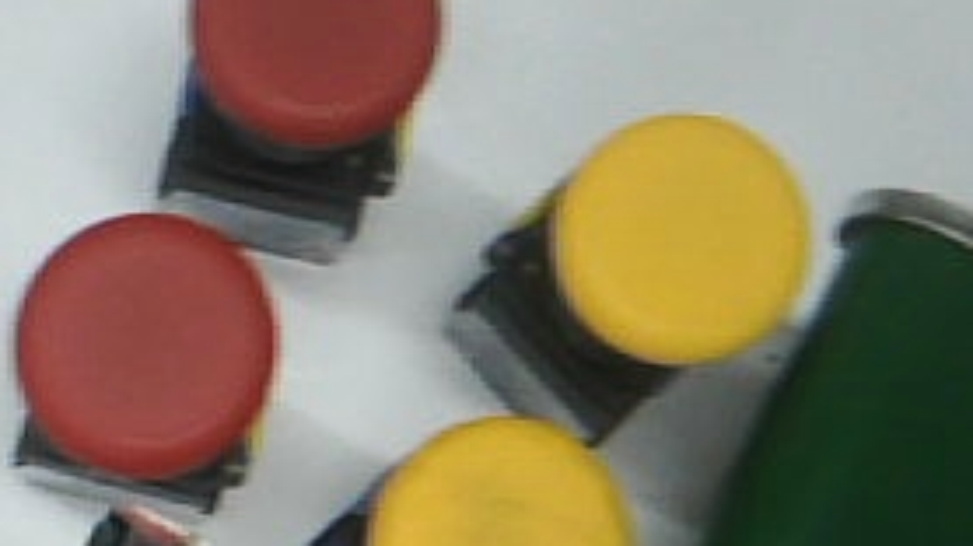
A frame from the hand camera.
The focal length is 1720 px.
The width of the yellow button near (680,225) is 3.7 cm.
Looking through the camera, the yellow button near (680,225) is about 25.3 cm away.
